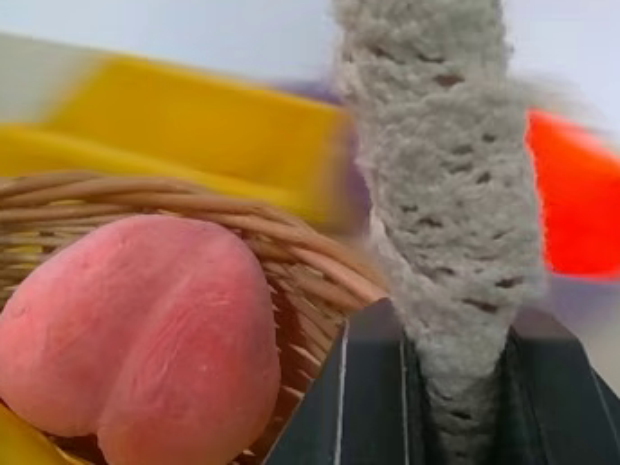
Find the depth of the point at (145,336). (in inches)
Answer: 6.9 in.
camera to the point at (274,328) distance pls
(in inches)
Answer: 7.7 in.
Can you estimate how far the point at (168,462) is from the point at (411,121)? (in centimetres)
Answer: 13.2 cm.
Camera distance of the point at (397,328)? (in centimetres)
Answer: 7.4 cm.
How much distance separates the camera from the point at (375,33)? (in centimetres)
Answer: 6.9 cm.
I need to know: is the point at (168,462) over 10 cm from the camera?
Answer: Yes.
